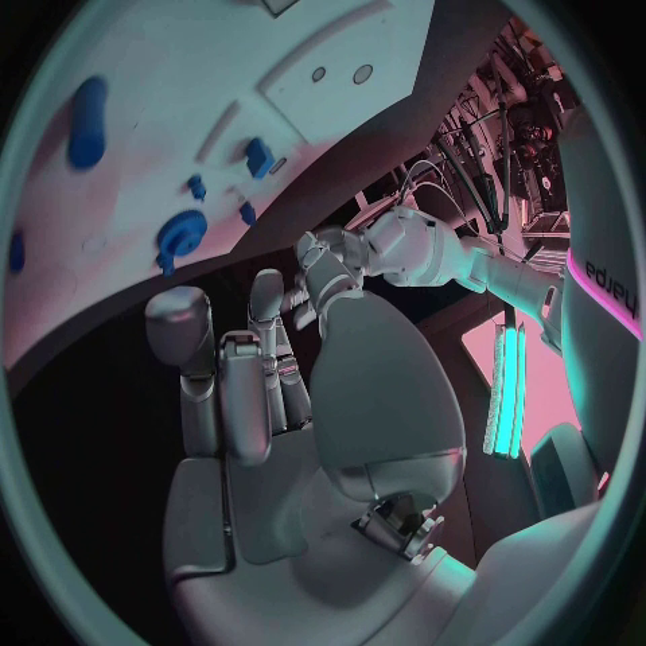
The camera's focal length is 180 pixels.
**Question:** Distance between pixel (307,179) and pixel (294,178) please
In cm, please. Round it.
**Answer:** 4

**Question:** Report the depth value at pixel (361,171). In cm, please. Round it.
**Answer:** 38

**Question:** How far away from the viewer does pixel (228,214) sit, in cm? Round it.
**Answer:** 21

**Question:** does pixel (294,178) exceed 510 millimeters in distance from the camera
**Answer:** No.

